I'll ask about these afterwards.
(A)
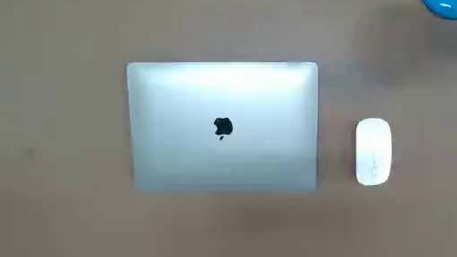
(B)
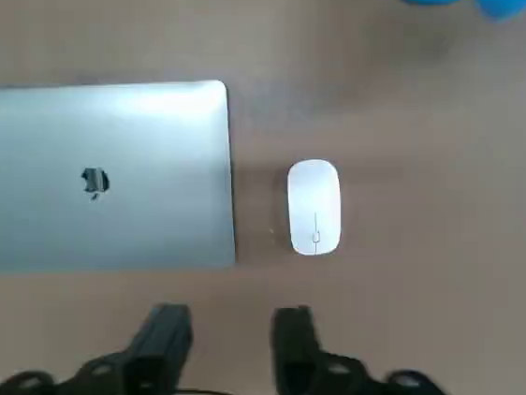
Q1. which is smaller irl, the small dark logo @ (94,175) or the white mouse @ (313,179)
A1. The small dark logo

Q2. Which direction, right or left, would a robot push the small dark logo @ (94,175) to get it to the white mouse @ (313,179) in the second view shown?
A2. Right

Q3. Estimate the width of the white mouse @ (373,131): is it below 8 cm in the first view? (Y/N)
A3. Y

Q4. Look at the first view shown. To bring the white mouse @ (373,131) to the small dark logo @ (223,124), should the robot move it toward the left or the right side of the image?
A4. Left

